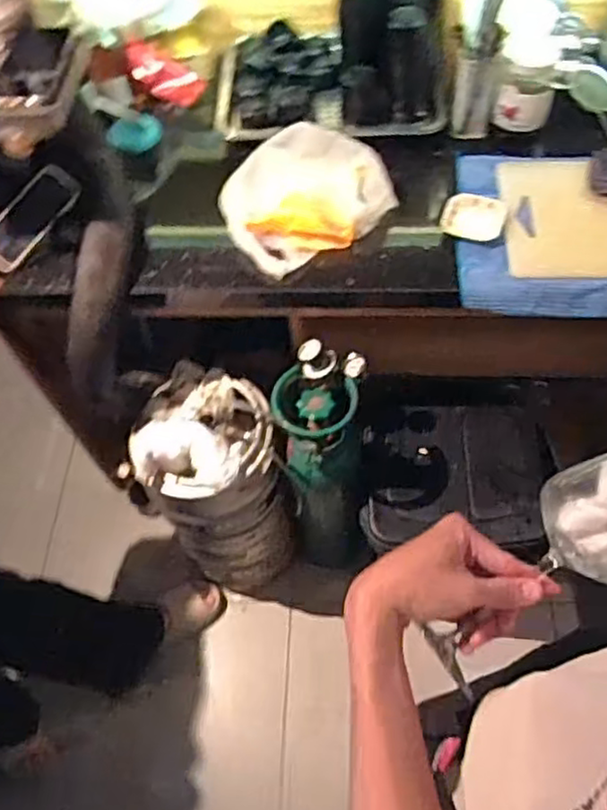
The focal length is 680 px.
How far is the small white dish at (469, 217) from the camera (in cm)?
107.8
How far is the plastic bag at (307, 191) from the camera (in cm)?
107.8
